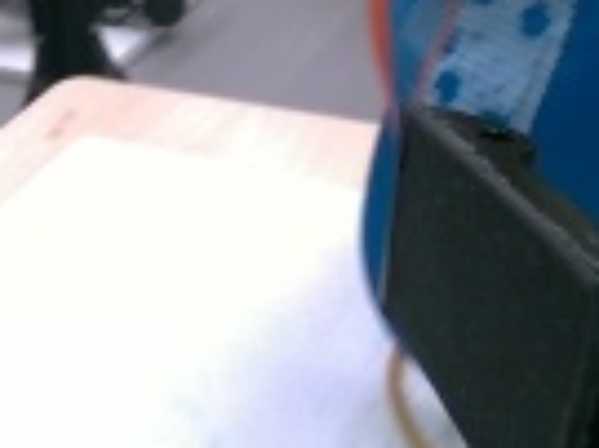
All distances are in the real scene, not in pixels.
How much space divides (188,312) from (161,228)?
0.077 metres

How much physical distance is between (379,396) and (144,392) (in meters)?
0.107

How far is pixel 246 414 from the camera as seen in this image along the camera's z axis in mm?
453

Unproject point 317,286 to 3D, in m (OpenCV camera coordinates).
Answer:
(0.007, 0.032, 0.530)

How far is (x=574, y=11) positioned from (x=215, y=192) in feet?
1.094

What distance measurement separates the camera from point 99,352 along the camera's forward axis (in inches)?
18.98

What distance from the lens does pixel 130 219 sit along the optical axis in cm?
57.6

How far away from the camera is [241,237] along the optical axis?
22.15 inches

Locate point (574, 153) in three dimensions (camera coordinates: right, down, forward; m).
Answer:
(0.077, -0.022, 0.307)

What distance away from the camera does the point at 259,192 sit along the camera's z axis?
0.599 meters

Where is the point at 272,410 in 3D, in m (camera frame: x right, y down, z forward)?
(-0.014, 0.084, 0.457)

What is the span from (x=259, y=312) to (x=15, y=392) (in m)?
0.131

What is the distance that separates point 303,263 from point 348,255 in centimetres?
2.6

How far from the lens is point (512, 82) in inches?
11.97

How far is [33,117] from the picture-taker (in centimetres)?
71.3

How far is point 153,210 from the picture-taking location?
1.912ft

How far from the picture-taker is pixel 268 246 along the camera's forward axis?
55.8 centimetres

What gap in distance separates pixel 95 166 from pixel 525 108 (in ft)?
1.226
